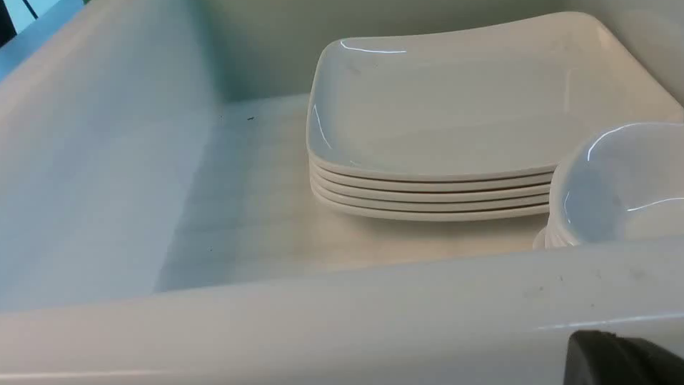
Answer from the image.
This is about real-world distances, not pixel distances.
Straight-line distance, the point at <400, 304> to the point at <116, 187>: 27.2 cm.
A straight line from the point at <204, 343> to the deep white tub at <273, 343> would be 1.6 cm long.
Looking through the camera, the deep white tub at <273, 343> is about 14.1 cm away.
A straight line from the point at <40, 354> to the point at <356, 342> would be 7.1 cm long.
